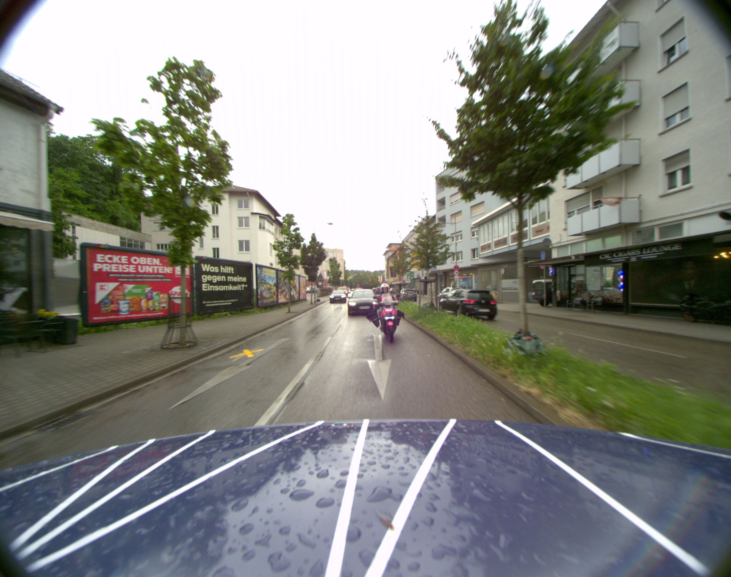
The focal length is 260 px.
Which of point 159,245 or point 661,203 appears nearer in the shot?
point 661,203

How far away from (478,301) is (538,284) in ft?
39.8

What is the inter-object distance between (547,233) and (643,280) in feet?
26.0

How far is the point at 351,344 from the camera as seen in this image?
7.70 meters

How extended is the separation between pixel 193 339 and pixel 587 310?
20.6 meters

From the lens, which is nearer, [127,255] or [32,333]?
[32,333]

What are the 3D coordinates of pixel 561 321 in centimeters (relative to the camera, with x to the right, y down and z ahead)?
(982, 153, 1295)

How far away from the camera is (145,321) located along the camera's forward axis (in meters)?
10.1

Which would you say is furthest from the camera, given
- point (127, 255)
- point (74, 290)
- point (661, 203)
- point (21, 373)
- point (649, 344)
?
point (661, 203)

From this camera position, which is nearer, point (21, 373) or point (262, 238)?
point (21, 373)

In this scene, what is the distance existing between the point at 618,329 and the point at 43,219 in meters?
20.1

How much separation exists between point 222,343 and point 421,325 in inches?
269

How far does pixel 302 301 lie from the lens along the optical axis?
28.6m

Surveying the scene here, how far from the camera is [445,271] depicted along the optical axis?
40.1m

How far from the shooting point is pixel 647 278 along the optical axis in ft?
40.2

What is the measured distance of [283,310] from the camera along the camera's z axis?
19029 mm

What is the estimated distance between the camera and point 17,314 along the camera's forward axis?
720 centimetres

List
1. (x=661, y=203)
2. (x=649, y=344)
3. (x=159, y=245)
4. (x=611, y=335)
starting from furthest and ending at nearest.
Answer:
(x=159, y=245)
(x=661, y=203)
(x=611, y=335)
(x=649, y=344)

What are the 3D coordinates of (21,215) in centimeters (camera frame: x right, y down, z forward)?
(-975, -214, 724)

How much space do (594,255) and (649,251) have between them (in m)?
2.20

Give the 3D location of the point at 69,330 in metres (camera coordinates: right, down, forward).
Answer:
(-8.18, 1.07, 7.06)

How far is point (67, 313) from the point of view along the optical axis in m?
8.19

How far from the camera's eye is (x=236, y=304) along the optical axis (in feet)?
47.4
